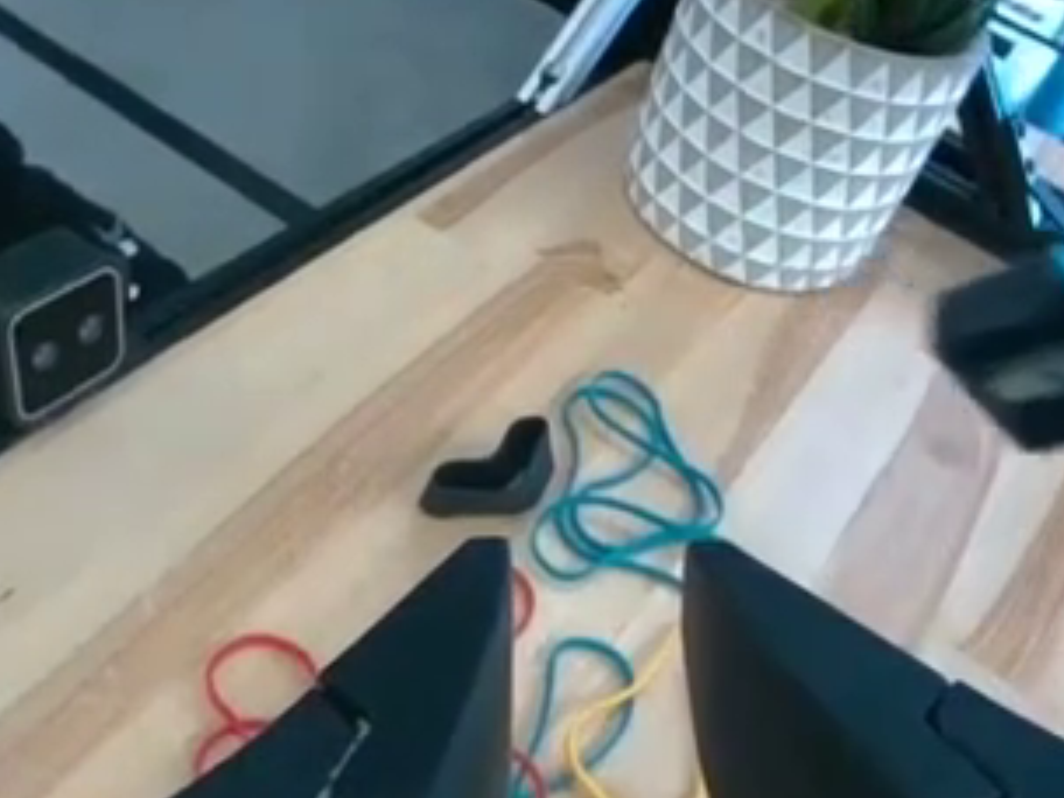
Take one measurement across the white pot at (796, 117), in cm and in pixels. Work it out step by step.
True size ≈ 12.1 cm
Edge pixels: (653, 84), (913, 176)
Size in pixels = √((913 - 653)² + (176 - 84)²) = 276 px
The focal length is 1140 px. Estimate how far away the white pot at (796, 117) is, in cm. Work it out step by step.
Depth = focal length · true size / size in pixels = 1140 · 12.1 / 276 = 50.0 cm
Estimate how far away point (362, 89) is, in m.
2.142
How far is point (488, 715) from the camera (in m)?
0.077
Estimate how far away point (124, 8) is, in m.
2.137
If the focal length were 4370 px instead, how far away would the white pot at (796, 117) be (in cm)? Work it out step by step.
Depth = focal length · true size / size in pixels = 4370 · 12.1 / 276 = 191.6 cm
